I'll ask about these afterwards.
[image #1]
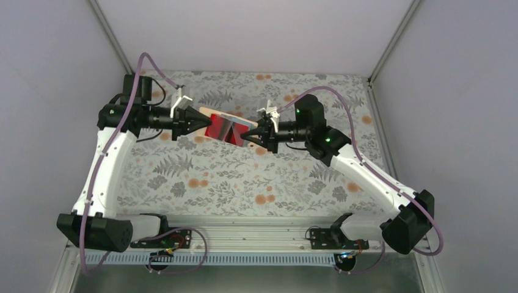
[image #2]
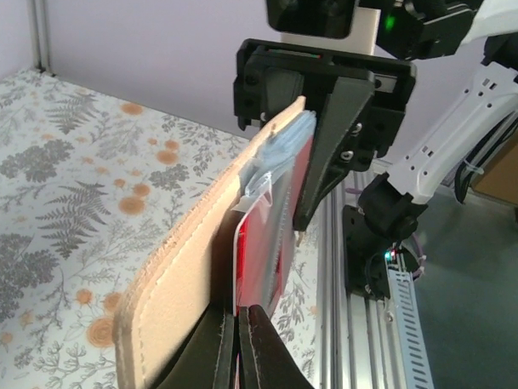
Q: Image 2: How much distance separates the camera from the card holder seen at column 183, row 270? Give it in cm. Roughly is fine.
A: approx. 8 centimeters
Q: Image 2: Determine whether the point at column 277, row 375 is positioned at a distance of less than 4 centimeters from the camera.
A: no
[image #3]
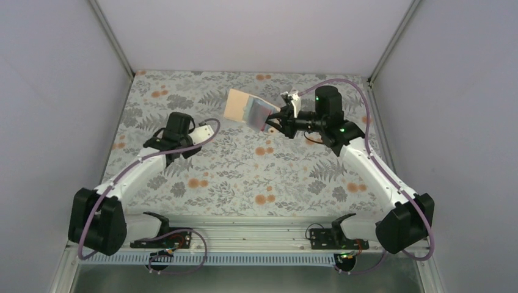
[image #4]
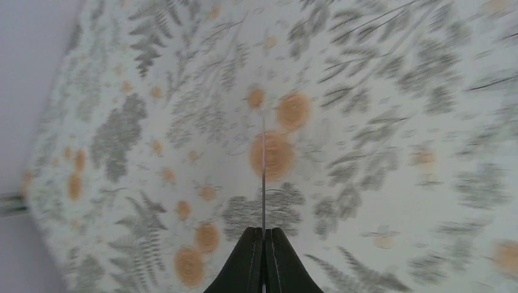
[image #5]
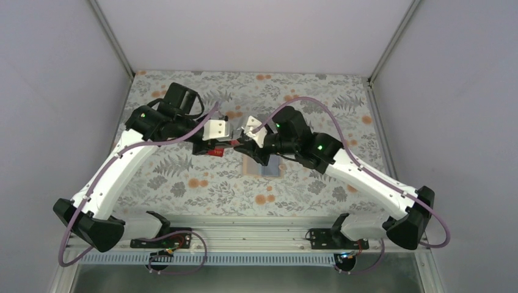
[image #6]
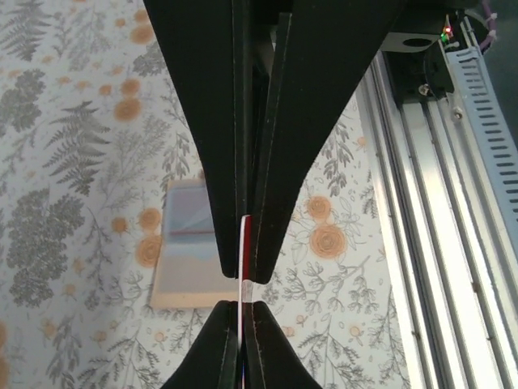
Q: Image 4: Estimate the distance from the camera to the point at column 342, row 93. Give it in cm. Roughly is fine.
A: approx. 20 centimeters
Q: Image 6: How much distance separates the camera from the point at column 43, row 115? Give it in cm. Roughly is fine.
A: approx. 50 centimeters
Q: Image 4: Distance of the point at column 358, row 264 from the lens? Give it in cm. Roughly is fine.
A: approx. 19 centimeters
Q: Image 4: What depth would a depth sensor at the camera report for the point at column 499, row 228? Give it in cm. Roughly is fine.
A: approx. 15 centimeters
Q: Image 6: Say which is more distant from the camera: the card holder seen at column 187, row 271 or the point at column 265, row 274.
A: the card holder seen at column 187, row 271
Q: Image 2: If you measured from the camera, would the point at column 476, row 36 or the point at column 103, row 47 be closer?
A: the point at column 476, row 36
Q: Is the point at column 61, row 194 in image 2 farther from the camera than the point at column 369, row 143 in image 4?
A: yes
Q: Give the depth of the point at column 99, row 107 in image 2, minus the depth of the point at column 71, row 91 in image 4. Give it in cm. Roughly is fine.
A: 35 centimeters
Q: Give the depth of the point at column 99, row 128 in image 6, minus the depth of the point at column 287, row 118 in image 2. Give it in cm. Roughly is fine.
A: 32 centimeters
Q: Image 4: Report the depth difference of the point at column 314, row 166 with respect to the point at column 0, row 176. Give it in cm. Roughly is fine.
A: approx. -25 centimeters
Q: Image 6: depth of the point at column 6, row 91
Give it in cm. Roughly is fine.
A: approx. 52 centimeters
